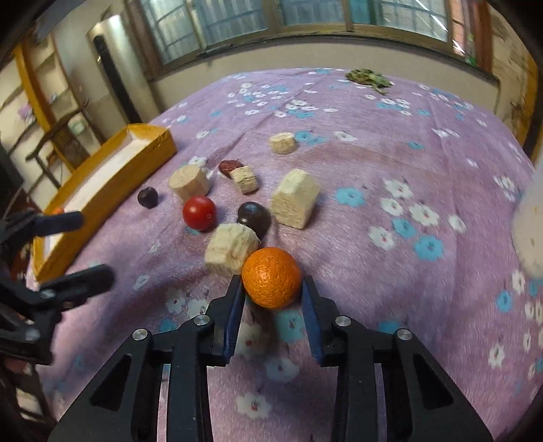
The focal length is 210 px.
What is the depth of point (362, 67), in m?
0.798
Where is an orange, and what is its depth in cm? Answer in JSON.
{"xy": [270, 273], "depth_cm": 10.4}
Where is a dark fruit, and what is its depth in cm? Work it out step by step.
Position in the image: (253, 215)
Opposite edges: (240, 206), (268, 228)
Apparent size = √((268 - 240)² + (228 - 206)²) = 36 px
Real size ≈ 2.6 cm
Distance = focal length · real size / apparent size = 210 · 2.6 / 36 = 15.2 cm
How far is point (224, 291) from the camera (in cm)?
13.6
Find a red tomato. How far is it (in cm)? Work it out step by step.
Position in the image: (199, 210)
Opposite edges: (199, 196), (199, 231)
Apparent size = 231 - 196 = 35 px
Real size ≈ 2.8 cm
Distance = focal length · real size / apparent size = 210 · 2.8 / 35 = 16.8 cm
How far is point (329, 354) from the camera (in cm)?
6.2
